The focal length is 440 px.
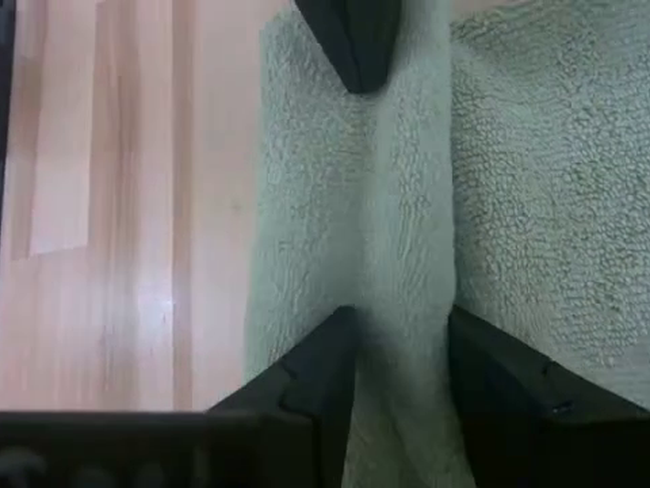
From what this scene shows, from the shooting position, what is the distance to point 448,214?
112mm

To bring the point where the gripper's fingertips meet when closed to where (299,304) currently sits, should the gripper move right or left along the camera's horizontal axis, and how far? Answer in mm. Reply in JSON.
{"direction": "left", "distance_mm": 25}

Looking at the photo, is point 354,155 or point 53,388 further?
point 53,388

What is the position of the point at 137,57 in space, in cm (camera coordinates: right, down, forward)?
(-7.8, -7.8, 18.9)

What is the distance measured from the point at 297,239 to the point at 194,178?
0.204ft

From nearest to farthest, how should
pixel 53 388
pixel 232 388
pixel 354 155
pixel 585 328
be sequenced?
1. pixel 585 328
2. pixel 354 155
3. pixel 232 388
4. pixel 53 388

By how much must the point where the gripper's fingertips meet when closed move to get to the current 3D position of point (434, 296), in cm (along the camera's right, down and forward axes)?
(0.8, -0.6, -0.2)

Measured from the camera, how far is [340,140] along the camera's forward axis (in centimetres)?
12.5

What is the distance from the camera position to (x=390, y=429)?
11.1cm

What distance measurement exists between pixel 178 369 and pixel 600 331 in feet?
0.43

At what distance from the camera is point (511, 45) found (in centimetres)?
11.9

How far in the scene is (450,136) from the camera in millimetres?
119

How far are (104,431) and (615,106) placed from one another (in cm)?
12.6

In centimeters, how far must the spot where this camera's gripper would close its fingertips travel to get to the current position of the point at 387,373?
1.4

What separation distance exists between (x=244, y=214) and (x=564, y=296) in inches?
4.06

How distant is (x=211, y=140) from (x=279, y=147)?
4.6 cm

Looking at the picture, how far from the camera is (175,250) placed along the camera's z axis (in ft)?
0.54

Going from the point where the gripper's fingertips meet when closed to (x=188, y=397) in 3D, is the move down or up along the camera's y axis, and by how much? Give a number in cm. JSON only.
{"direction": "down", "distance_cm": 3.3}

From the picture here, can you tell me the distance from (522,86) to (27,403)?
214 mm

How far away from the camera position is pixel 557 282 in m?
0.11

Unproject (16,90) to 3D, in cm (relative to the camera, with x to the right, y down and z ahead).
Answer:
(-14.7, -7.3, 21.9)

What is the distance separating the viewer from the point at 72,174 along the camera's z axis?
194 mm

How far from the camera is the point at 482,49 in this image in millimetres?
122

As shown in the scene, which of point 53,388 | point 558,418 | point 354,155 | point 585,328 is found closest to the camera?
point 558,418

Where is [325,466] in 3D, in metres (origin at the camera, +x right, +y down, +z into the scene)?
(0.000, 0.031, 0.061)

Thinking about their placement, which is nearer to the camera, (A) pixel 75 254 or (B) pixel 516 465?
(B) pixel 516 465
